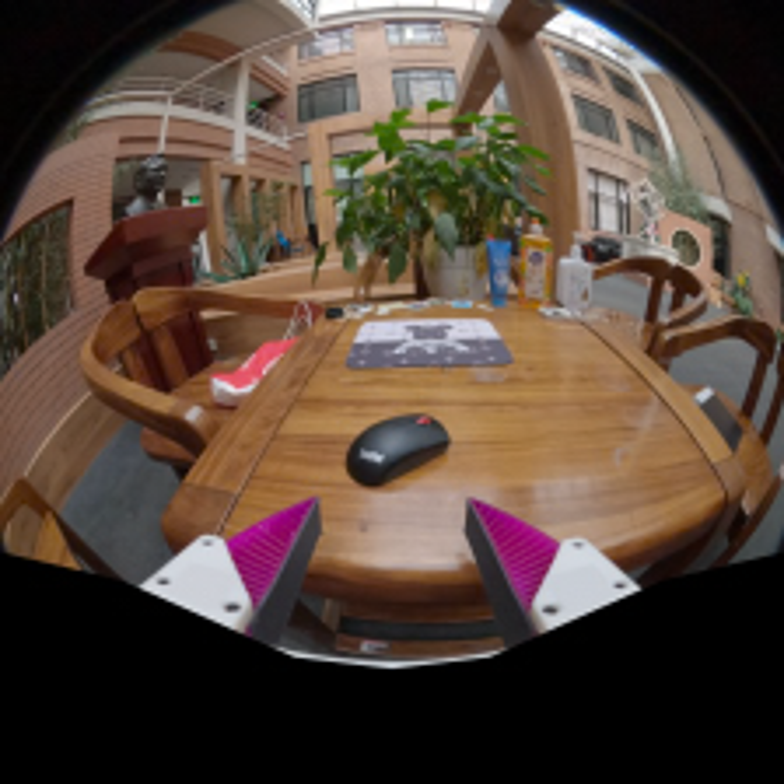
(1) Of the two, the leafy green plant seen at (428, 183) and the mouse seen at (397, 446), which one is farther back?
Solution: the leafy green plant
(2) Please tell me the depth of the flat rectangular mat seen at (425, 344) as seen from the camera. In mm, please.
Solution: 498mm
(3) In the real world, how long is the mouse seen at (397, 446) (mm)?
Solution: 93mm
